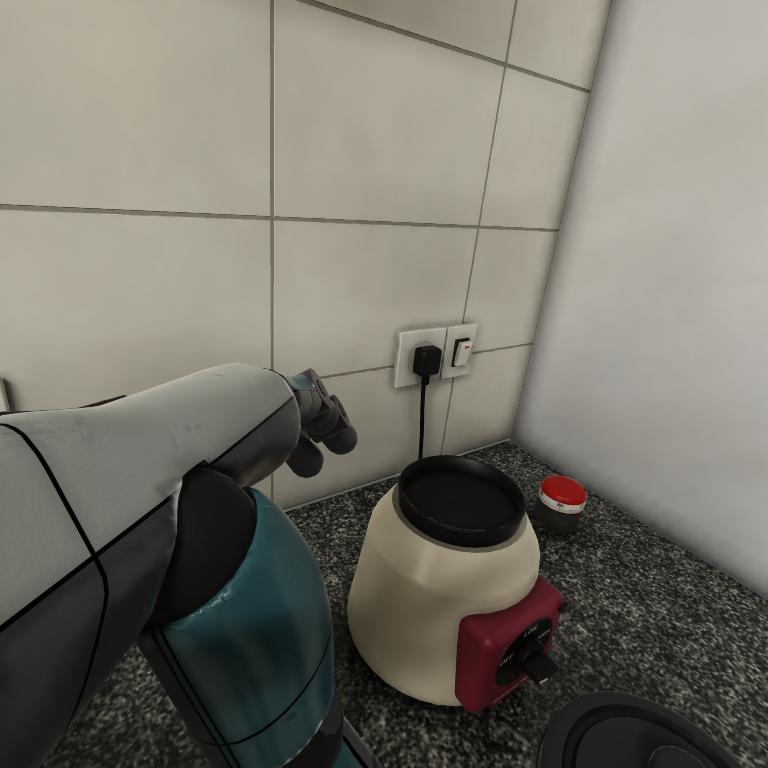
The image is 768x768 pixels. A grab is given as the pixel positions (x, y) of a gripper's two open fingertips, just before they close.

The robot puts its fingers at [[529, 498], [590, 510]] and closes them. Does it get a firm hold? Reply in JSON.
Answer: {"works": true}

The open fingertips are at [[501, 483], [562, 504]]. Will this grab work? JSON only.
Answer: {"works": false, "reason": "finger_hits_object"}

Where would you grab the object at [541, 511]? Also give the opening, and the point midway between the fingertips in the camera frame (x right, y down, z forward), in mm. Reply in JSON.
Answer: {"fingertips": [[530, 493], [590, 514]], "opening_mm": 82, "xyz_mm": [248, 170, 665]}

